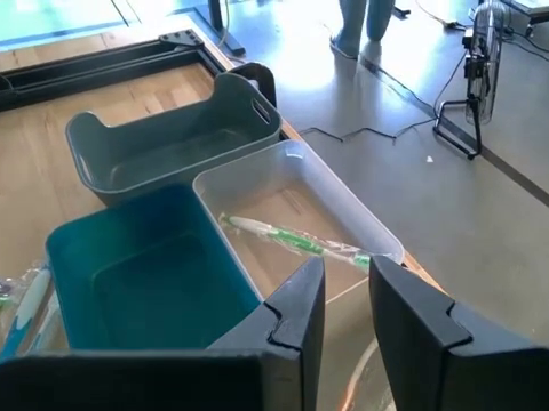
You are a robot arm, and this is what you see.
Between point (117,136) and point (211,231), the one lying at greater depth is point (117,136).
Looking through the camera, point (295,65) is about 91.3 inches away.
The camera is separated from point (523,30) by 100.4 inches.
Point (370,322) has a depth from the camera of 12.2 inches.
